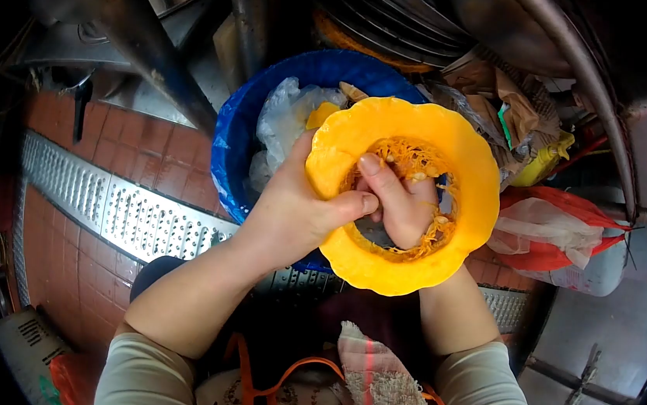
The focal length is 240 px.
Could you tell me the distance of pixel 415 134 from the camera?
15.7 centimetres

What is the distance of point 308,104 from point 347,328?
291mm

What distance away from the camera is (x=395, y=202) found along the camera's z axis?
0.174 m

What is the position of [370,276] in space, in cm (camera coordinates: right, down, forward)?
(3.8, 6.1, 18.7)

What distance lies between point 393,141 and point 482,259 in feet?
2.634

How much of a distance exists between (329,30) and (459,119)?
10.69 inches

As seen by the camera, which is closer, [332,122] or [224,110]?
[332,122]

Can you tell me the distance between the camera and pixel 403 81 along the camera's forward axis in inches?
11.84

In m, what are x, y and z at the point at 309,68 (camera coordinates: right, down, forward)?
(-0.023, -0.196, 0.312)

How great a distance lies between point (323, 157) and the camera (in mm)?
180

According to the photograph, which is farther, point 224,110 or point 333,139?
point 224,110

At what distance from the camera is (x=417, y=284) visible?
175 mm

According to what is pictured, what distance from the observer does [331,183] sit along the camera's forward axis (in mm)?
183

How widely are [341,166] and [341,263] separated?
0.079m

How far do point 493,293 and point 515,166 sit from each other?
27.64 inches

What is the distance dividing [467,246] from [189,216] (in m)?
0.629

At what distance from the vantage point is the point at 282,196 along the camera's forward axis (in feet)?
0.557

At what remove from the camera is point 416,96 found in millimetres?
306

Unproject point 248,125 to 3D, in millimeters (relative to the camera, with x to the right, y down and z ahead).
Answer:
(-100, -100, 296)

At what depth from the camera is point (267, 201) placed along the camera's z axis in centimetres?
17.3
